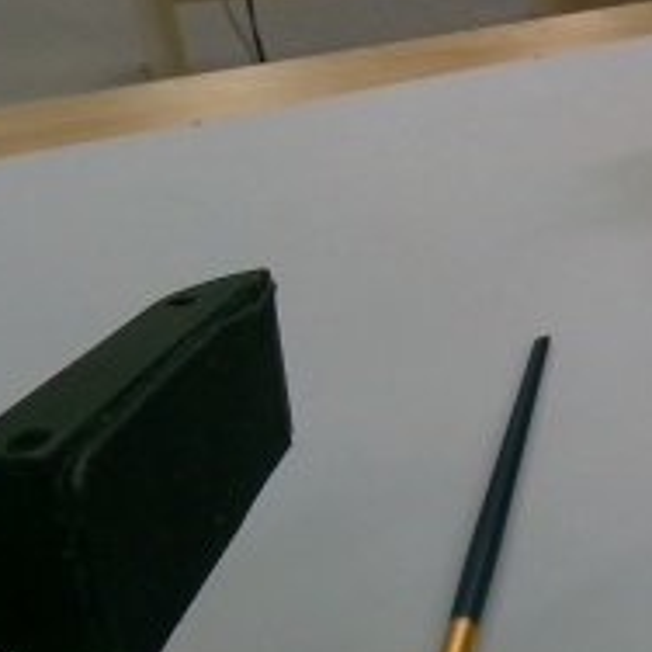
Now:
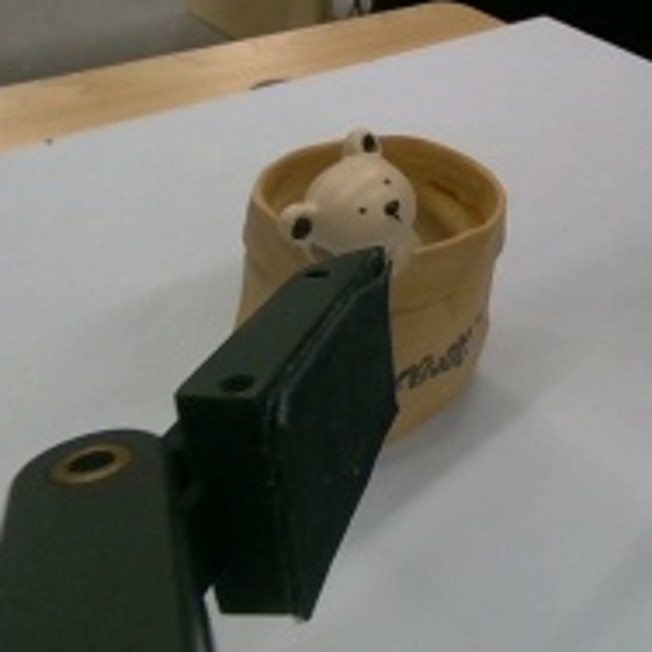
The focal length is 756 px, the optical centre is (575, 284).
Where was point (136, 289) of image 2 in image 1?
[615, 152]
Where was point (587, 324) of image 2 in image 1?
out of view
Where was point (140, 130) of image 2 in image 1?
[595, 54]
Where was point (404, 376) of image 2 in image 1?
out of view
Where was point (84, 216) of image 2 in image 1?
[572, 104]
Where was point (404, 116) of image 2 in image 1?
out of view
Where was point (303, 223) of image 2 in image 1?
out of view
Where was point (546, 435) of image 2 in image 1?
out of view
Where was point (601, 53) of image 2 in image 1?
out of view
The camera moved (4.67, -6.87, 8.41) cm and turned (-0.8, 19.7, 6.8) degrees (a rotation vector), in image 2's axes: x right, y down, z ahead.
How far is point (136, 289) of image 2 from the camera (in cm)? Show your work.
Match in image 1: (615, 152)
Lens distortion: small
Corrected for the turn = (615, 152) rotated by (0.8, -19.7, -6.8) degrees = (331, 147)
Disparity in x = 331 - 136 = 195 px
Pixels from centre = 331 - 575 = -244 px
Depth = (focal length · move right - pixels from centre · move ahead) / disparity = (756 · 4.67 - (-244) · 8.41) / 195 = (3530.52 - (-2052.04)) / 195 = 5582.56 / 195 = 28.6 cm
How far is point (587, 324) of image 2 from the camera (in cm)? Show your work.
Match in image 1: out of view, so can't triangulate
Depth by eye ≈ 32.2 cm
